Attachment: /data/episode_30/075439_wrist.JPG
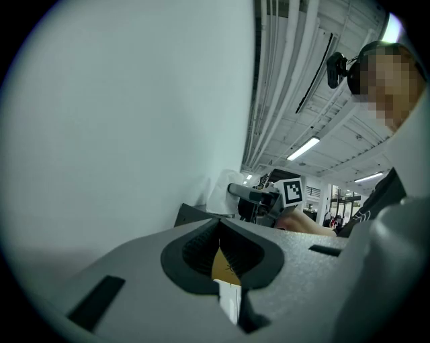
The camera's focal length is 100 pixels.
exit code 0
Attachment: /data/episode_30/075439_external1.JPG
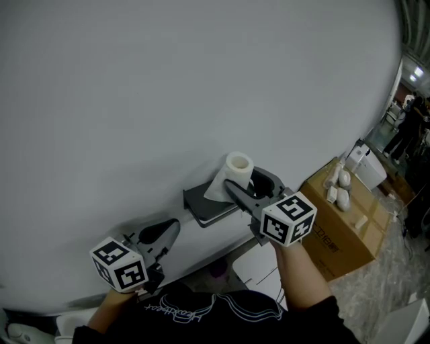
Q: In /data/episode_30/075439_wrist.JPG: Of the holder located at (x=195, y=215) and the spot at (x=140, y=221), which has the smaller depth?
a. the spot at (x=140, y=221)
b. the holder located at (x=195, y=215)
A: a
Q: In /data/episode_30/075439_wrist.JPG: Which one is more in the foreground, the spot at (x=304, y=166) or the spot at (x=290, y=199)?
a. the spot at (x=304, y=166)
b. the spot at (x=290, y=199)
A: b
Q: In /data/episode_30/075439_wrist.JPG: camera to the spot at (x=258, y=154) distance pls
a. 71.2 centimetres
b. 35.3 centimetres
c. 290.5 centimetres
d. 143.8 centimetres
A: c
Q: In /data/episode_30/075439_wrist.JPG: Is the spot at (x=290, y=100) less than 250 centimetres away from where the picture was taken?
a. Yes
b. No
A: a
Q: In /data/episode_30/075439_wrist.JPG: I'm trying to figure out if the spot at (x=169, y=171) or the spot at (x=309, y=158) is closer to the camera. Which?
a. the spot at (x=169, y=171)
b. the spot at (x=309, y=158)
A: a
